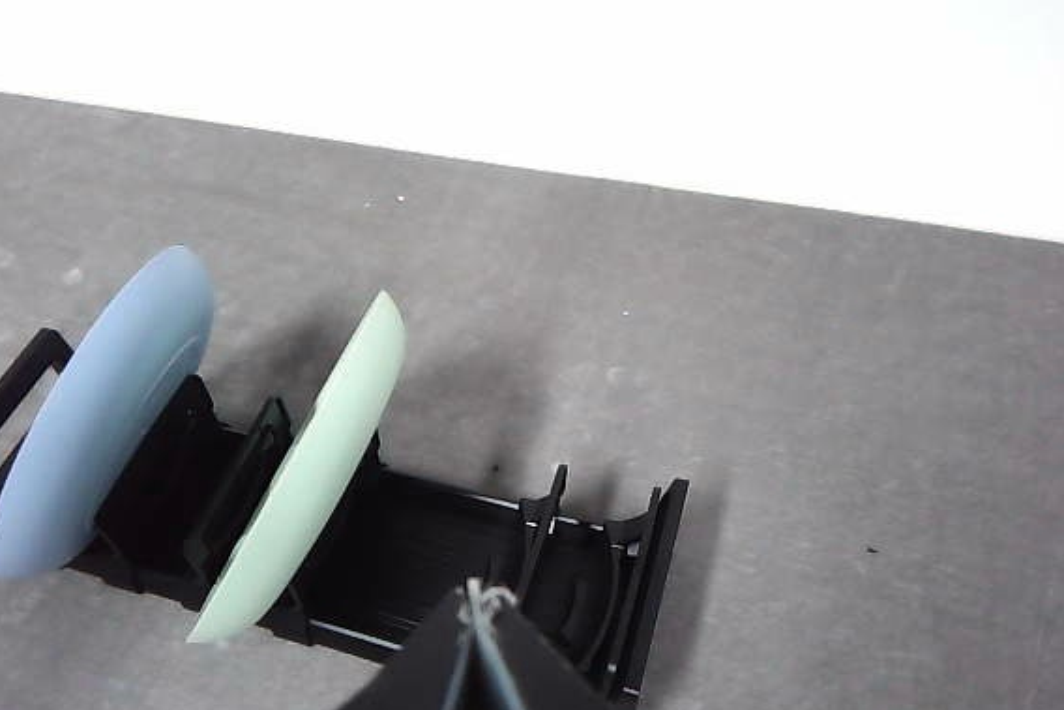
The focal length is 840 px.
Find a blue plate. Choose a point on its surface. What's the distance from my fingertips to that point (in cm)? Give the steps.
Where the fingertips would meet: pixel (482, 609), depth ≈ 13.4 cm
Blue plate: pixel (145, 341), depth ≈ 38.6 cm
Ahead = object depth - fingertip depth = 38.6 - 13.4 = 25.2 cm
Right of the fingertips ≈ -15.4 cm
Down from the fingertips ≈ -7.4 cm
Distance = √(ahead² + right² + down²) = √(25.2² + (-15.4)² + (-7.4)²) = 30.4 cm
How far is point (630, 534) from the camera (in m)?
0.459
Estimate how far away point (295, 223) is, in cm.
66.3
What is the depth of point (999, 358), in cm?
54.7
